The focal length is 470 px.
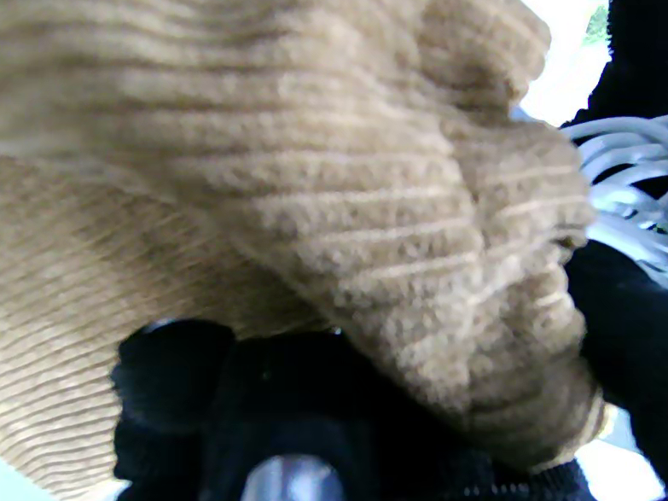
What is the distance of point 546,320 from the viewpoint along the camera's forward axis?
0.224 feet

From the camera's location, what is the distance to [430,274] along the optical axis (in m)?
0.064

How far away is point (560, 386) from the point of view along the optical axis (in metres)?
0.068

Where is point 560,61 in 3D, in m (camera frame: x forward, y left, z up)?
(0.630, -0.322, 0.268)

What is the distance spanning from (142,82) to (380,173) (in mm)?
31

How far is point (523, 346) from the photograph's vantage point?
6.8 cm

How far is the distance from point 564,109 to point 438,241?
2.157 ft

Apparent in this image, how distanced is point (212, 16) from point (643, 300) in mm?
73

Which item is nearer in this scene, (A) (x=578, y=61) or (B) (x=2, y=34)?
(B) (x=2, y=34)

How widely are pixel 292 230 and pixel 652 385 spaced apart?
54 mm

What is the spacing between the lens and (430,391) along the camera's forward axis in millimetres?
67

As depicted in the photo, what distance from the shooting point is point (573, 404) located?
70 millimetres

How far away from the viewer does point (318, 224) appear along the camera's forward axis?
0.061m

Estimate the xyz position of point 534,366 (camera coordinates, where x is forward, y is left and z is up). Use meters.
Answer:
(0.067, -0.031, -0.018)

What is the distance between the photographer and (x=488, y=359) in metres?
0.068

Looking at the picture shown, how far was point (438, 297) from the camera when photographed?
64 millimetres

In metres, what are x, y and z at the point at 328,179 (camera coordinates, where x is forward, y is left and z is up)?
(0.061, 0.000, 0.009)

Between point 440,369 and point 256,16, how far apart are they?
5.3 centimetres

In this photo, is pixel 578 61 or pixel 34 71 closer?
pixel 34 71

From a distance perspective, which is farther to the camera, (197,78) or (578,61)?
(578,61)
